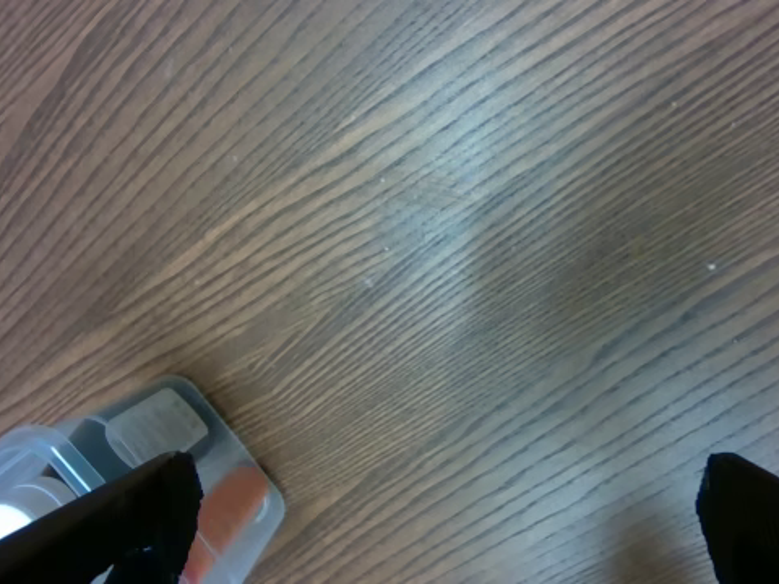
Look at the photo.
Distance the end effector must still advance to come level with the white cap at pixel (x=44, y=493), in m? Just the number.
0.090
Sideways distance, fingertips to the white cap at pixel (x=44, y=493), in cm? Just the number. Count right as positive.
-16.6
